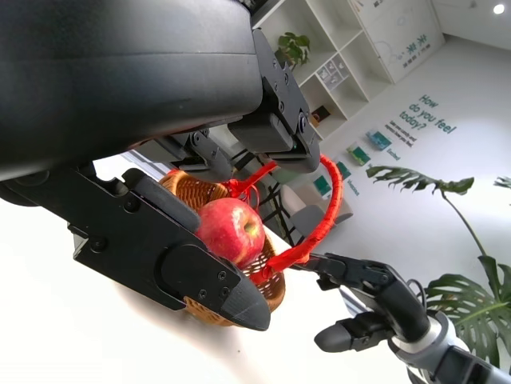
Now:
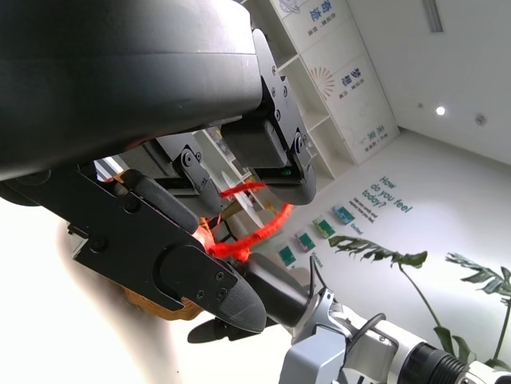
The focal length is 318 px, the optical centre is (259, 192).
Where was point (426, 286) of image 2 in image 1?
[471, 212]
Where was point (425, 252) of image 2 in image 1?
[471, 178]
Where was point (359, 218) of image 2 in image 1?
[396, 142]
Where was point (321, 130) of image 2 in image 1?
[353, 47]
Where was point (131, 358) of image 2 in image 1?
[196, 351]
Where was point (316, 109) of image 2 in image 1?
[347, 23]
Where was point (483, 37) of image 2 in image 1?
out of view
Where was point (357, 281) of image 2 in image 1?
[394, 207]
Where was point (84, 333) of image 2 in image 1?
[149, 338]
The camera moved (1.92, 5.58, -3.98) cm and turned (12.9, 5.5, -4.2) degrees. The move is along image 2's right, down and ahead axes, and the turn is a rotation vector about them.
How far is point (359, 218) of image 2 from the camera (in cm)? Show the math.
Match in image 1: (396, 142)
Lens distortion: small
With the camera's turn undone = (396, 142) rotated by (-12.9, -5.5, 4.2) degrees = (361, 223)
Disparity in y = 223 − 218 = 5 px, too small to triangulate
Estimated depth ≈ 346.1 cm
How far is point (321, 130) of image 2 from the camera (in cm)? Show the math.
Match in image 1: (353, 47)
Lens distortion: small
With the camera's turn undone = (353, 47) rotated by (-12.9, -5.5, 4.2) degrees = (322, 134)
Disparity in y = 134 − 130 = 4 px, too small to triangulate
Estimated depth ≈ 404.2 cm
